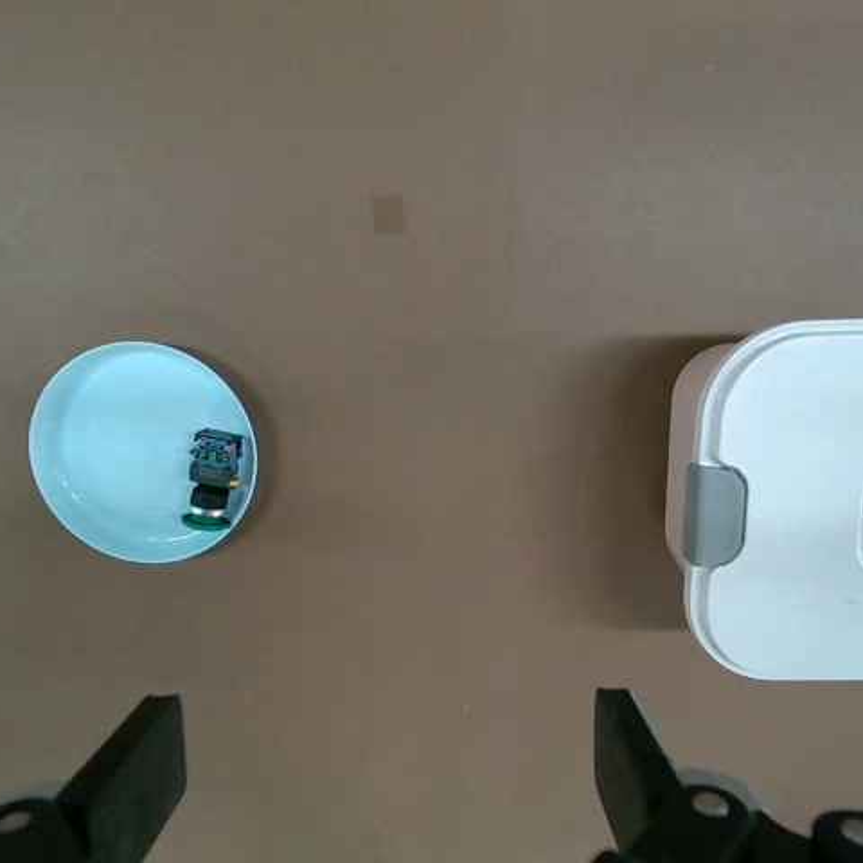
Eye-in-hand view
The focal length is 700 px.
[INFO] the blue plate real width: 0.19 metres
